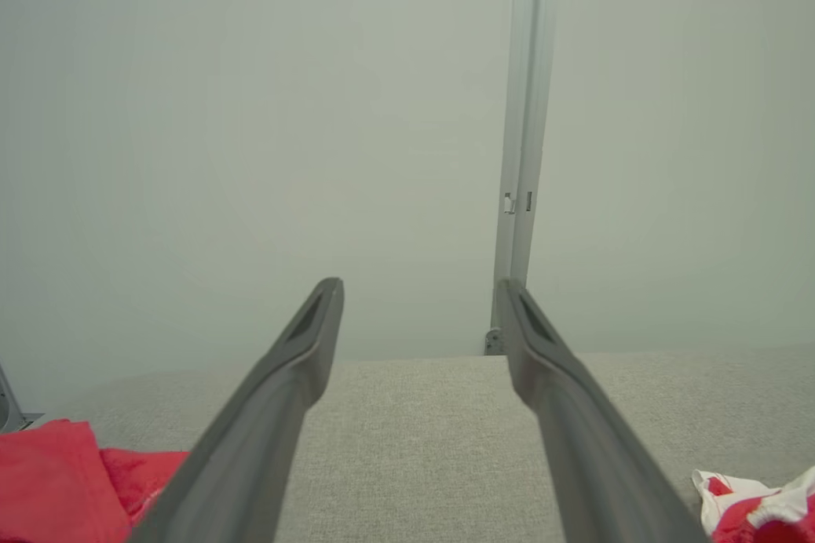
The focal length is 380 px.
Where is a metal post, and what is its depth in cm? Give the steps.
Pixel: (521, 157)
Edges: (503, 143), (541, 146)
Size in pixels = √((541 - 503)² + (146 - 143)²) = 38 px
Actual size ≈ 6.7 cm
Distance from the camera = focal length × actual size / size in pixels = 380 × 6.7 / 38 = 67.0 cm
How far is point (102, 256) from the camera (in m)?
0.655
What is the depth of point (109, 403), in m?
0.372
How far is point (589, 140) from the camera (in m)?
0.644
